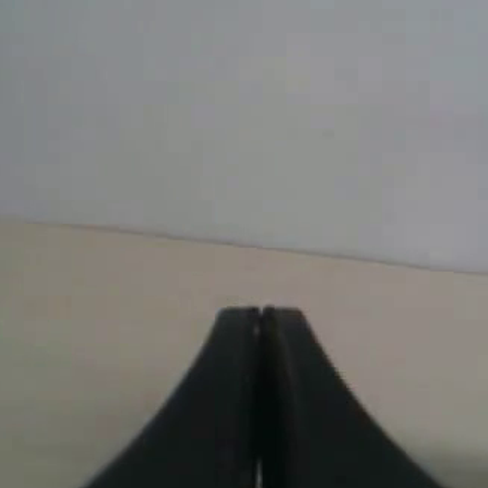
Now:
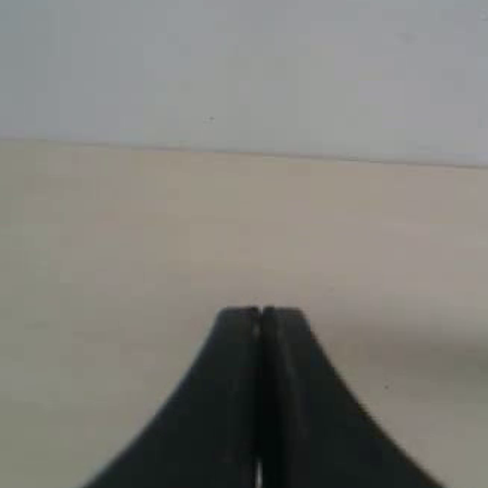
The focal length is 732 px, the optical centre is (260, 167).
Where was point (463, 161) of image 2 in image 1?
[379, 262]
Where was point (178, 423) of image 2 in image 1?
on the gripper
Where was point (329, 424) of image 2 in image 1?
on the gripper
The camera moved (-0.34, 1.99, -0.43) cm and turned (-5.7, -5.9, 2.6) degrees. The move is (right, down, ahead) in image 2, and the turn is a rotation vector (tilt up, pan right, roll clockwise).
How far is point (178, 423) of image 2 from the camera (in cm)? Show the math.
In image 1: it moves with the camera, so can't triangulate
Depth ≈ 7.7 cm
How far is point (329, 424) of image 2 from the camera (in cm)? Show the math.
In image 1: it moves with the camera, so can't triangulate
Depth ≈ 7.8 cm
